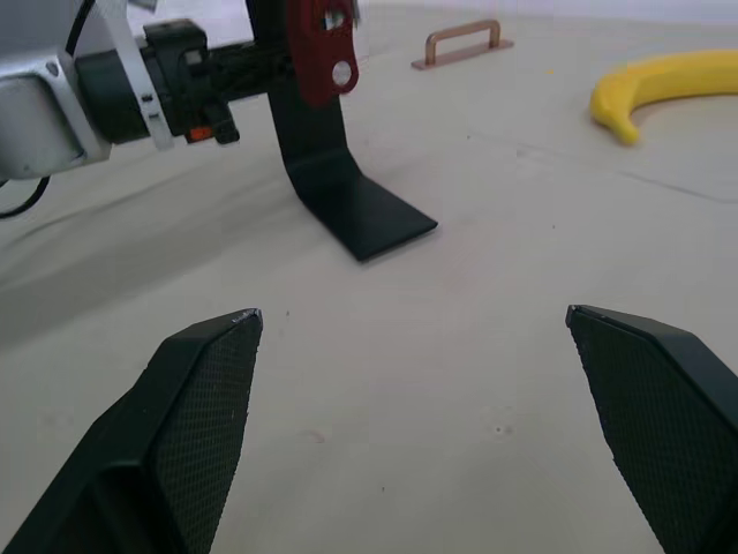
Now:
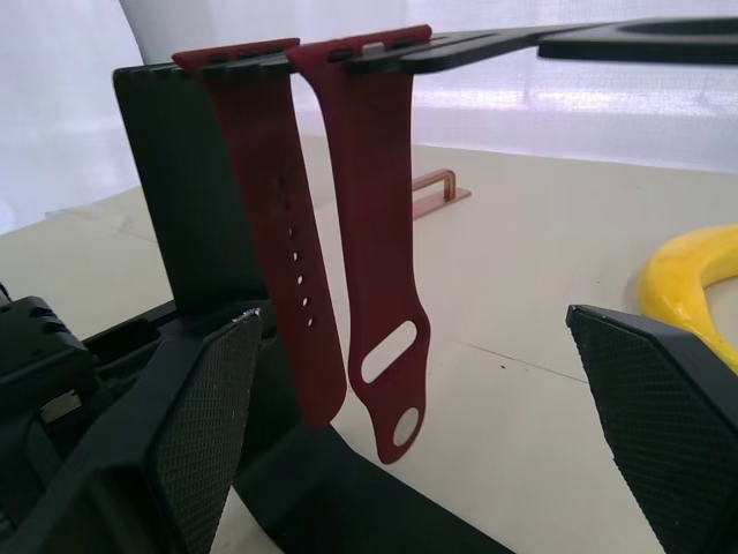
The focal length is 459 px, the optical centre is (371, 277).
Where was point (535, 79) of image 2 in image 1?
out of view
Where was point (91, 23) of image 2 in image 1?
out of view
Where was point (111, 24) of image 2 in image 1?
out of view
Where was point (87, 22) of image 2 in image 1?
out of view
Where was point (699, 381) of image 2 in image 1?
on the gripper
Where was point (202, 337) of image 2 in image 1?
on the gripper
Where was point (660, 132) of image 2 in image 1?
out of view
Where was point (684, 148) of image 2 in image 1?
out of view
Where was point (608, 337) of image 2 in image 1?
on the gripper
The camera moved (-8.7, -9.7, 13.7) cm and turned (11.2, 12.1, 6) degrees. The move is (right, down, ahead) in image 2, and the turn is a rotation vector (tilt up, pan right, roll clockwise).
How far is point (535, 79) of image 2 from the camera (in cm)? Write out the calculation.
Same point in image 1: out of view, so can't triangulate
Estimated depth ≈ 66.6 cm
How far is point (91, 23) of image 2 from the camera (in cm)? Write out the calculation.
Same point in image 1: out of view, so can't triangulate
Estimated depth ≈ 91.2 cm
